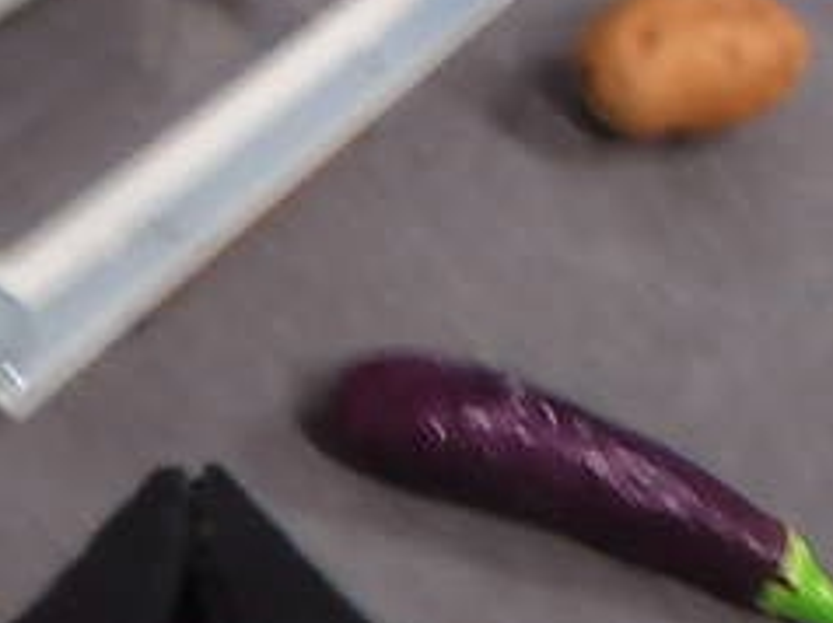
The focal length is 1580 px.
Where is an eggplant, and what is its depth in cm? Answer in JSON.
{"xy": [582, 470], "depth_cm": 48.4}
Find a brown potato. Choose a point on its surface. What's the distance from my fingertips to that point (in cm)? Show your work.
Where the fingertips would meet: at (200, 582), depth ≈ 12.3 cm
Brown potato: at (698, 54), depth ≈ 60.6 cm
Forward = object depth - fingertip depth = 60.6 - 12.3 = 48.3 cm
Right of the fingertips ≈ 19.3 cm
Down from the fingertips ≈ -8.6 cm
Total distance = √(forward² + right² + down²) = √(48.3² + 19.3² + (-8.6)²) = 52.7 cm
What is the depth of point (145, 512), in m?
0.121
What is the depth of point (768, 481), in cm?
53.3
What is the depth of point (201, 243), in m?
0.501
